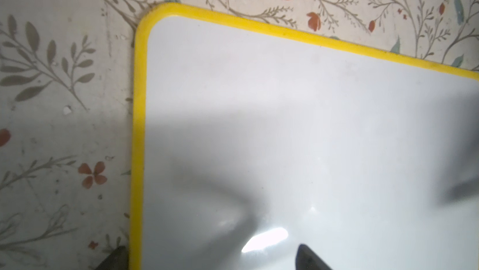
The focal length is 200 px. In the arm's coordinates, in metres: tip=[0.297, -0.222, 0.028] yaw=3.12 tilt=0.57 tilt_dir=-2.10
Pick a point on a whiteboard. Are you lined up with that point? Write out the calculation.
Whiteboard: pixel (316, 141)
Spot straight below the gripper: (203, 242)
Error right in the image: about 0.075 m
Error up in the image: about 0.053 m
Image right, in the arm's axes = (cos(yaw), sin(yaw)) = (cos(3.12), sin(3.12)) = (-1.000, 0.022)
Image up, in the arm's axes = (-sin(yaw), cos(yaw)) = (-0.022, -1.000)
Move = error right * image right + error up * image up = 0.075 * (-1.000, 0.022) + 0.053 * (-0.022, -1.000) = (-0.076, -0.051) m
Goal = tip + move = (0.297, -0.222) + (-0.076, -0.051) = (0.221, -0.273) m
Length of the move = sqrt((-0.076)^2 + (-0.051)^2) = 0.092 m
Lined up (within 0.02 m)? 0.092 >= 0.02, so no
